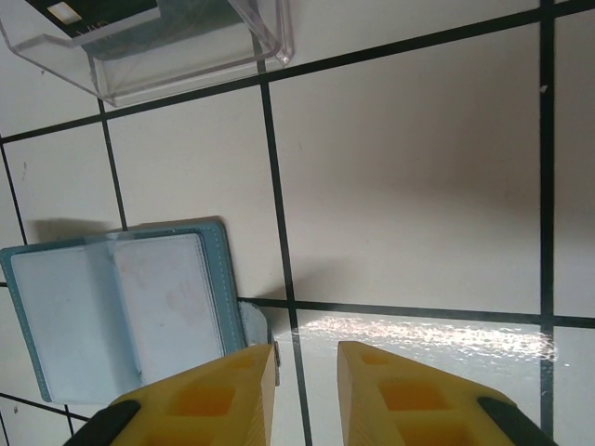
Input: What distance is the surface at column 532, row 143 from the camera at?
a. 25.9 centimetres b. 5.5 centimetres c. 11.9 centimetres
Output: c. 11.9 centimetres
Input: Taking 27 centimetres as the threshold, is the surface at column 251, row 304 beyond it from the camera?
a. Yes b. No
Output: b. No
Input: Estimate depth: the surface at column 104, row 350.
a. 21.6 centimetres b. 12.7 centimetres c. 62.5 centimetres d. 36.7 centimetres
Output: a. 21.6 centimetres
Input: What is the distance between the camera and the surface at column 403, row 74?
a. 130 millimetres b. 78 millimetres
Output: a. 130 millimetres
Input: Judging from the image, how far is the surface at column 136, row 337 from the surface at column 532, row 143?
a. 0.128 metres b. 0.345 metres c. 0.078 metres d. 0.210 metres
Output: d. 0.210 metres
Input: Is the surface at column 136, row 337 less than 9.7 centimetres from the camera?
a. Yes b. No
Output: b. No
